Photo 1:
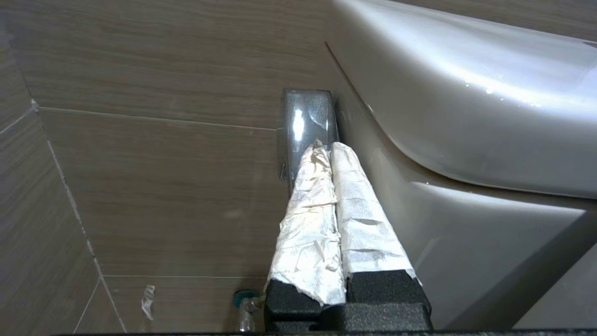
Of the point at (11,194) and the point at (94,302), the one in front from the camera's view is the point at (11,194).
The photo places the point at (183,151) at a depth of 0.38 metres.
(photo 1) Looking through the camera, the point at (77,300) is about 0.44 metres away.
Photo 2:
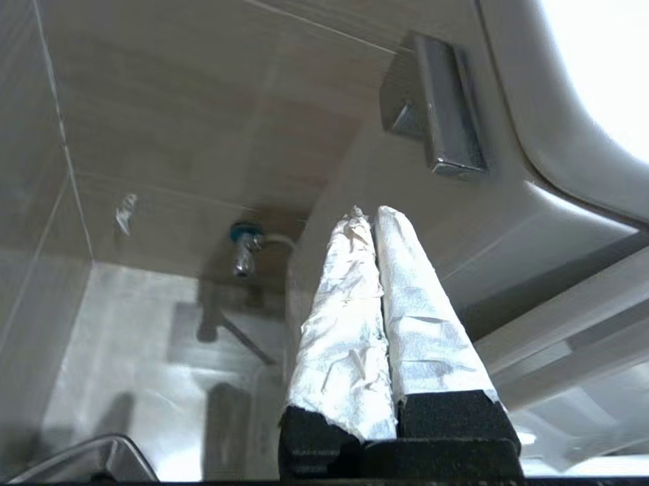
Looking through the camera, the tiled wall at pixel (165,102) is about 0.46 metres away.
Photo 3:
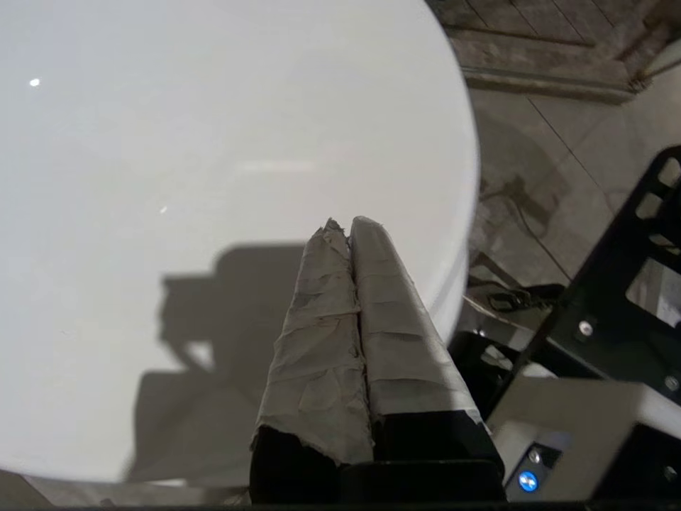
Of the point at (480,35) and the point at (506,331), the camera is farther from the point at (480,35).
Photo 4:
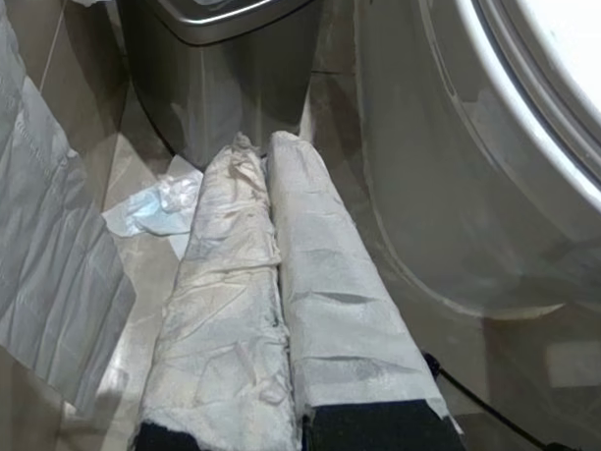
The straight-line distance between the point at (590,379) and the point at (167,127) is 0.53 metres.
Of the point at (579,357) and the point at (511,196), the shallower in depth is the point at (511,196).
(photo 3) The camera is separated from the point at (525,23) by 0.96 metres.
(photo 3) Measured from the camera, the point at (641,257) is 0.49 metres away.
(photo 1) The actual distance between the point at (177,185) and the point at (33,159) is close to 0.15 metres.
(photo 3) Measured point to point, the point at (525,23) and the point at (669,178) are 0.59 metres apart.
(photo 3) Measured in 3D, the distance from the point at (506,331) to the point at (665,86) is 0.81 metres.
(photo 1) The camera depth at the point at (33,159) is 0.32 metres.
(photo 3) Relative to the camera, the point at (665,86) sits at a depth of 1.09 metres.
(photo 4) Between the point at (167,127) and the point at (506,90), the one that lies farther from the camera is the point at (167,127).
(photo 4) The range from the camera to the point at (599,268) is 0.41 metres.
